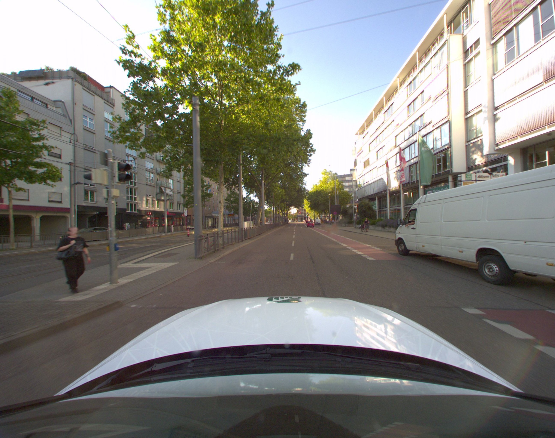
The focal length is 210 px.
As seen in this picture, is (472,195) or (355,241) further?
(355,241)

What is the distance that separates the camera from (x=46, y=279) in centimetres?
603

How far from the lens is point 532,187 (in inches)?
166

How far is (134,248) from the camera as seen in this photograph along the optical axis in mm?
13055

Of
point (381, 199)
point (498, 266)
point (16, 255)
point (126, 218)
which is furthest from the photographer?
point (381, 199)

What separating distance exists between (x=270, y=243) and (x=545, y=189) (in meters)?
11.9

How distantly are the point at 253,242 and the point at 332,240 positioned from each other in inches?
225

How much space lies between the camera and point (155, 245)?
14798 mm

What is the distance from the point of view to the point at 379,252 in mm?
9649

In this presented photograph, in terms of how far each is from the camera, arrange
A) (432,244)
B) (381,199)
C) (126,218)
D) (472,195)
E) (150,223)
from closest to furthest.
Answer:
(472,195)
(432,244)
(126,218)
(150,223)
(381,199)

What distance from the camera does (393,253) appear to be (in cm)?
931

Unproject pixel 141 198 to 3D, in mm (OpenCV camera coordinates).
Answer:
(-27037, -3676, 40080)

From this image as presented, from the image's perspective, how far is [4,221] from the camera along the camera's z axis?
90.6 ft

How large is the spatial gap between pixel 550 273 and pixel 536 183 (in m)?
1.72

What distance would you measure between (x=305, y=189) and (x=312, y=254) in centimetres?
5343

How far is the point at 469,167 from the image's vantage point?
23970mm

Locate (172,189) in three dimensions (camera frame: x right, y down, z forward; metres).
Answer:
(-26.62, -6.74, 50.55)

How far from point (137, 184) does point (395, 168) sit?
1887 inches

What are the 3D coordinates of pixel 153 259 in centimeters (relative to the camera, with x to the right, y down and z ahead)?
(-535, 171, 868)

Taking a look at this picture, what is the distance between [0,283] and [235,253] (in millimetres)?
6871

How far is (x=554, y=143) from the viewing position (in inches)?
686

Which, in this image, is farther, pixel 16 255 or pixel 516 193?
pixel 16 255

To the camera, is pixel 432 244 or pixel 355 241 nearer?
pixel 432 244
